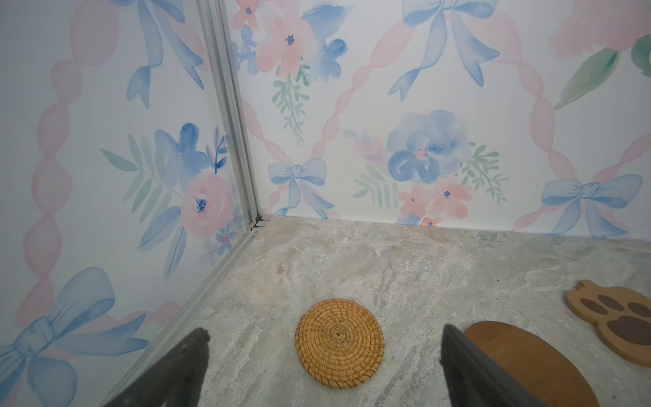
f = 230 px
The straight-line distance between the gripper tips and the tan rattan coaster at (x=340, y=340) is 21 centimetres.
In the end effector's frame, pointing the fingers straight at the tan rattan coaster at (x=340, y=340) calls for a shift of 3 centimetres right and 17 centimetres down.
